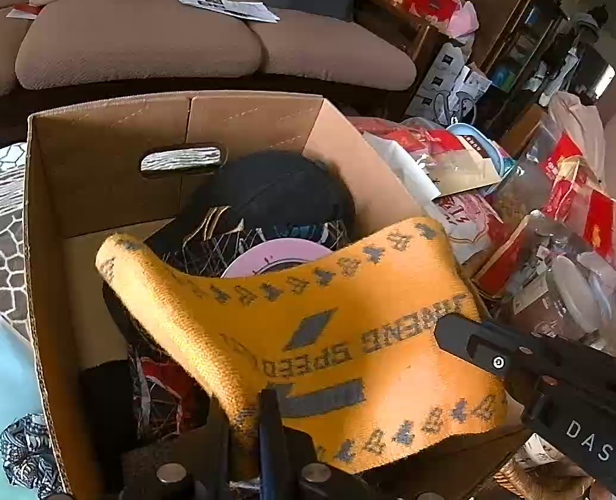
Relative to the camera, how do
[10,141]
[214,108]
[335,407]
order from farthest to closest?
[10,141] > [214,108] > [335,407]

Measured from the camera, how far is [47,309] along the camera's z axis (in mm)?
162

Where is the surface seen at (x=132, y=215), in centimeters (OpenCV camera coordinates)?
(-17.9, -4.0, 35.0)

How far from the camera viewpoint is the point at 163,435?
187 millimetres

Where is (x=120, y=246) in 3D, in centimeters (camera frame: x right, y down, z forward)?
(-7.6, -0.3, 13.8)

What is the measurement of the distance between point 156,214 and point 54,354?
0.781ft

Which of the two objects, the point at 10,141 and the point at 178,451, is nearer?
the point at 178,451

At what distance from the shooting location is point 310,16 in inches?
46.24

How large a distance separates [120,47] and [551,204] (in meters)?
0.903

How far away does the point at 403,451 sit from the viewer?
15.2 cm

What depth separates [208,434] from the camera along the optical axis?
0.290ft

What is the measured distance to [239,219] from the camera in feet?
0.937

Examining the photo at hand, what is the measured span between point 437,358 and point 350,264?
0.068 m

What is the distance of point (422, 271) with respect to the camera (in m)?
0.191

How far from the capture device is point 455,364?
169 millimetres

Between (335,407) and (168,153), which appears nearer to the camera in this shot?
(335,407)

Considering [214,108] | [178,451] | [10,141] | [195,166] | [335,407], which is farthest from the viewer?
[10,141]

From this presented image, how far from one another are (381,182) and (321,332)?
7.11 inches

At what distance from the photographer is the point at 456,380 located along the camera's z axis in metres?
0.166

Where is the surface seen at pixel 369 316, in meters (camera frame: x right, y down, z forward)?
(0.032, 0.033, 0.184)

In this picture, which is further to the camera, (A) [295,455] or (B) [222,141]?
(B) [222,141]

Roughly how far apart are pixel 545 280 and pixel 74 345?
0.424 m

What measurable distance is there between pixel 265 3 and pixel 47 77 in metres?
0.825
